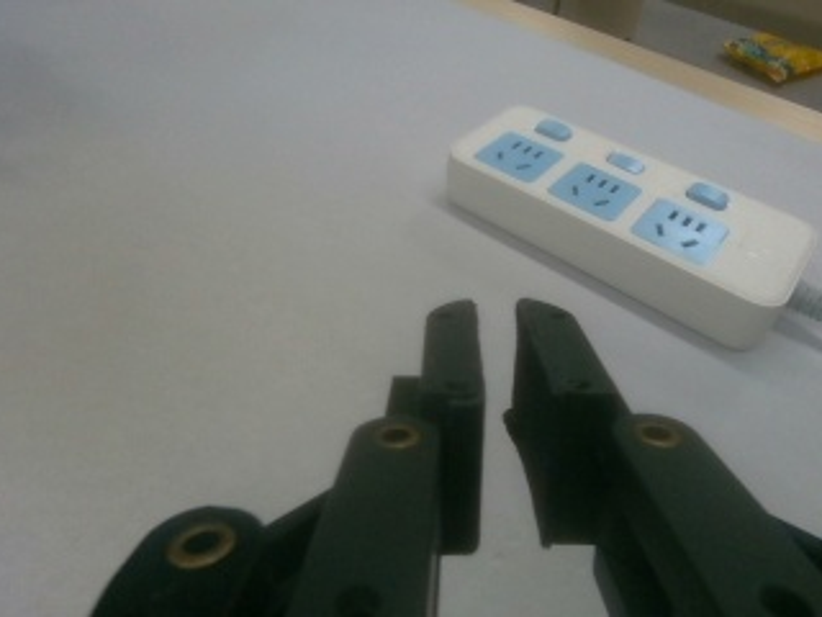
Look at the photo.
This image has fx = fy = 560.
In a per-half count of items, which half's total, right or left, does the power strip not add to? left
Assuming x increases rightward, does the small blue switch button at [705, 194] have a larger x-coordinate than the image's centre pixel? yes
